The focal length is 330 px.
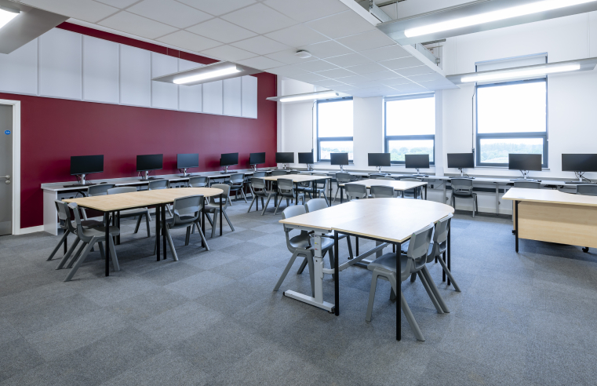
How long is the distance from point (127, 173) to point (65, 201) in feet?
9.49

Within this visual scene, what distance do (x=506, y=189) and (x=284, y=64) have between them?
16.3 feet

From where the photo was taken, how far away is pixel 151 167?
6.57m

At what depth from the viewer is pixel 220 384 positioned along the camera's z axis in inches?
69.6

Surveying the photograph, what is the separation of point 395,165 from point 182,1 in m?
6.28

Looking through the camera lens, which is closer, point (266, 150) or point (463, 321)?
point (463, 321)

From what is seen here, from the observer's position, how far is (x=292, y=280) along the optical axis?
125 inches

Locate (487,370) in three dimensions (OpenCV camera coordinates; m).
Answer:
(1.06, 1.00, 1.85)

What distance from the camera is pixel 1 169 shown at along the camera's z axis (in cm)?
505

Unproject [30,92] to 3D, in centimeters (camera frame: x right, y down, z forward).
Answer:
(-420, -157, 517)

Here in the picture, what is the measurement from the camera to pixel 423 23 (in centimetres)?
360

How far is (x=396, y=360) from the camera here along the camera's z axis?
6.43 ft

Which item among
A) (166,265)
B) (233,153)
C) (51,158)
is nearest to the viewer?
(166,265)

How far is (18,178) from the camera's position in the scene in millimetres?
5152

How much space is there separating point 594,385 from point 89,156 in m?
6.66

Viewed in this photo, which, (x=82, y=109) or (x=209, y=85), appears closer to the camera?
(x=82, y=109)

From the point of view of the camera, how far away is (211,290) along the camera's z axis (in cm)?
299

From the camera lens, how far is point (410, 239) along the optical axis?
2156 millimetres

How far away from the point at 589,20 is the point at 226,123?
24.4 ft

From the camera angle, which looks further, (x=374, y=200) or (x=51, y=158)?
(x=51, y=158)

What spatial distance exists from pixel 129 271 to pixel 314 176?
463cm

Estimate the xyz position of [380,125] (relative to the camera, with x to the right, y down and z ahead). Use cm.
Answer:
(204, -168, 814)

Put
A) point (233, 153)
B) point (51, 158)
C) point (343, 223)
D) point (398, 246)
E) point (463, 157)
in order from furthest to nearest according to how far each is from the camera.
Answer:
point (233, 153)
point (463, 157)
point (51, 158)
point (343, 223)
point (398, 246)
